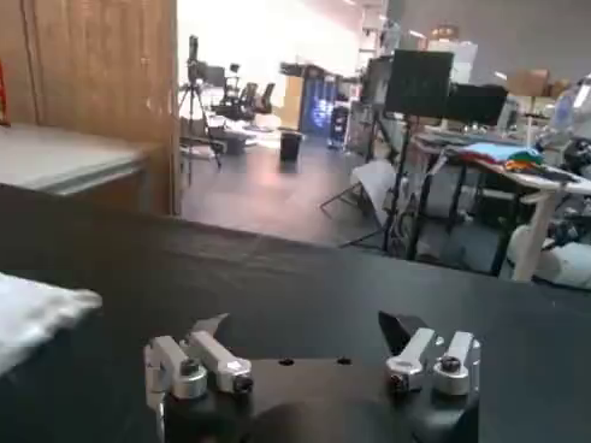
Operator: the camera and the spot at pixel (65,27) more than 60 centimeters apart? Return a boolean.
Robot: True
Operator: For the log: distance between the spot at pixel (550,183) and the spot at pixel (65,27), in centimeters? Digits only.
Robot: 177.1
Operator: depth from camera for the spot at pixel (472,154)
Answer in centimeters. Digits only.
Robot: 185.8
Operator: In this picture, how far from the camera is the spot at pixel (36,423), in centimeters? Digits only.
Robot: 26.8
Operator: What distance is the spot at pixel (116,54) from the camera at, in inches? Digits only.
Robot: 51.7
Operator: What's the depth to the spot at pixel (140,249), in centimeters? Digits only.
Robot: 54.8
